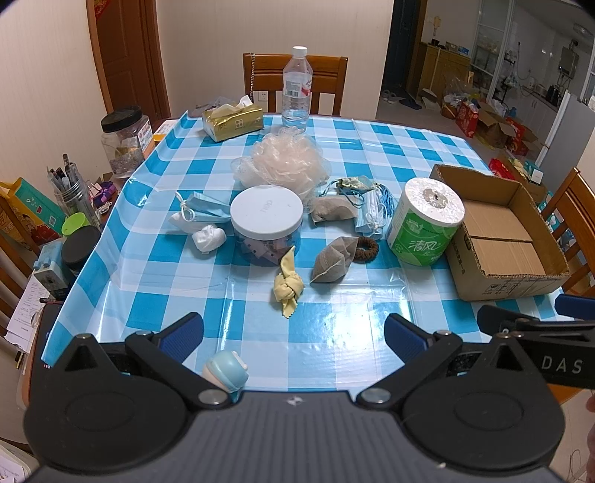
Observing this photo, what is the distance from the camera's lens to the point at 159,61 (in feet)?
5.331

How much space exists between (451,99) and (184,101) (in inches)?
131.67

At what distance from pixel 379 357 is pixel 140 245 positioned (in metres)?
0.396

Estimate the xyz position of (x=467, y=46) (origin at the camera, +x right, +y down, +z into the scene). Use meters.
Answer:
(2.540, -2.986, 2.631)

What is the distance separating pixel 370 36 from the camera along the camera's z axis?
63.16 inches

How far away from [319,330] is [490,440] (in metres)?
0.305

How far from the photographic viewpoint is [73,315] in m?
0.247

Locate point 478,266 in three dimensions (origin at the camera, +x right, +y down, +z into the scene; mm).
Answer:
(250, 23, 317)

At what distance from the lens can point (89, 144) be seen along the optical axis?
3.537ft

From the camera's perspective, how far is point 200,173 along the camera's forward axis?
53.5 cm

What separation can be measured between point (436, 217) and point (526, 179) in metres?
1.828

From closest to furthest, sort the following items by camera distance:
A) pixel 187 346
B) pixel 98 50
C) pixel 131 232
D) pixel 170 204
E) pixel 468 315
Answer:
pixel 187 346
pixel 468 315
pixel 131 232
pixel 170 204
pixel 98 50

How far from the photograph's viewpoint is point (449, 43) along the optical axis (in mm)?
2632

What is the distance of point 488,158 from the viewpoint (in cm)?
229.4

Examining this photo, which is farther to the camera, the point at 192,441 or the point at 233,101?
the point at 233,101

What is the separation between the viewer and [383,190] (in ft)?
1.680

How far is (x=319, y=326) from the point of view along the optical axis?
33.9cm

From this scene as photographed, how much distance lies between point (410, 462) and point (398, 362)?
30.6 centimetres

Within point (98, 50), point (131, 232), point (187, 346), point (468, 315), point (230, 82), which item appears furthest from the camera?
point (230, 82)

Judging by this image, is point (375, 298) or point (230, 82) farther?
point (230, 82)

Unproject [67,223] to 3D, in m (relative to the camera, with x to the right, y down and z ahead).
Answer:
(-0.363, -0.042, 0.333)

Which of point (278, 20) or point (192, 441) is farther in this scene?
point (278, 20)

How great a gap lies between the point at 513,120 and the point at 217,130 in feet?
12.920
